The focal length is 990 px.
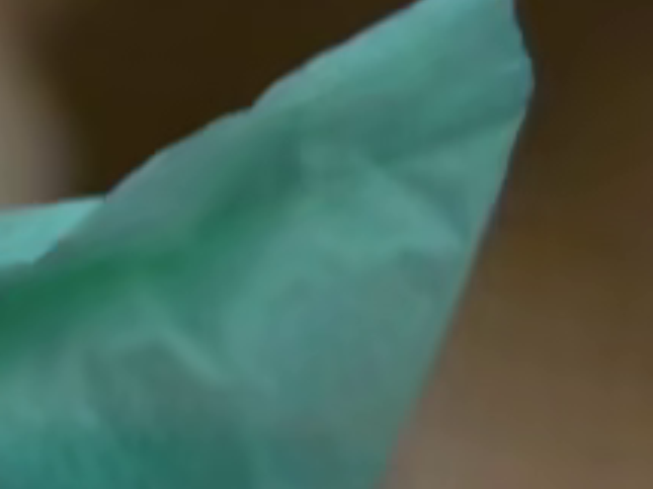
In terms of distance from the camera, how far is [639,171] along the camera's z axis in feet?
0.461

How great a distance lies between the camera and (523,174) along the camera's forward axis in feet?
0.454

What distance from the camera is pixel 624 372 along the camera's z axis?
14.5 cm

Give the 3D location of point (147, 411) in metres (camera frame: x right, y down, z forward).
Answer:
(-0.012, 0.011, 0.066)

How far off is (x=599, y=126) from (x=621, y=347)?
0.098 feet

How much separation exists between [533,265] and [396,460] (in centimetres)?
3.2

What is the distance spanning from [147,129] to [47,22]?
0.019 m

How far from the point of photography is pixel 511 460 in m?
0.145

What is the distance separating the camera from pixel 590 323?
143 mm

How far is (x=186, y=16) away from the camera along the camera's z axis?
0.129m

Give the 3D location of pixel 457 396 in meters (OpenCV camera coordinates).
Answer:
(0.017, 0.021, 0.142)

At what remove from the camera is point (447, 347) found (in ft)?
0.462

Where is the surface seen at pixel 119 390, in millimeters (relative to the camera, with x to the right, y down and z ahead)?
(-14, 10, 66)

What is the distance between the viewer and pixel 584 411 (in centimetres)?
14.5

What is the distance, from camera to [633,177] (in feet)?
0.460
